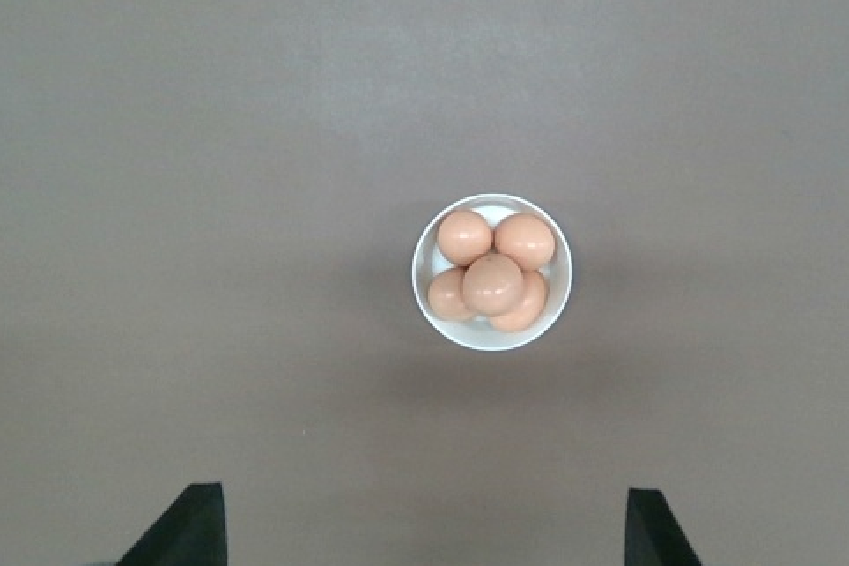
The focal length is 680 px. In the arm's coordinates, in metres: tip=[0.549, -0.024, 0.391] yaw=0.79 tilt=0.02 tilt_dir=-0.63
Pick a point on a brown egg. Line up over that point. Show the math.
Brown egg: pixel (494, 279)
Where the gripper would land: (456, 271)
Offset right in the picture ~ 0.028 m
Offset up in the picture ~ -0.002 m
Picture right, in the arm's axes = (cos(yaw), sin(yaw)) = (cos(0.79), sin(0.79)) = (0.704, 0.710)
Picture up, in the arm's axes = (-sin(yaw), cos(yaw)) = (-0.710, 0.704)
Move = offset right * picture right + offset up * picture up = 0.028 * (0.704, 0.710) + (-0.002) * (-0.710, 0.704) = (0.021, 0.018) m
Target = tip + move = (0.549, -0.024) + (0.021, 0.018) = (0.570, -0.006) m
Length of the move = sqrt(0.021**2 + 0.018**2) = 0.028 m
Lined up already (within 0.02 m)? 0.028 >= 0.02, so no
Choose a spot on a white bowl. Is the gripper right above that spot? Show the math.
White bowl: pixel (478, 335)
Where the gripper would land: (456, 271)
Offset right in the picture ~ 0.015 m
Offset up in the picture ~ -0.051 m
Picture right, in the arm's axes = (cos(yaw), sin(yaw)) = (cos(0.79), sin(0.79)) = (0.704, 0.710)
Picture up, in the arm's axes = (-sin(yaw), cos(yaw)) = (-0.710, 0.704)
Move = offset right * picture right + offset up * picture up = 0.015 * (0.704, 0.710) + (-0.051) * (-0.710, 0.704) = (0.047, -0.025) m
Target = tip + move = (0.549, -0.024) + (0.047, -0.025) = (0.596, -0.049) m
Length of the move = sqrt(0.047**2 + (-0.025)**2) = 0.053 m
Lined up (within 0.02 m)? 0.053 >= 0.02, so no
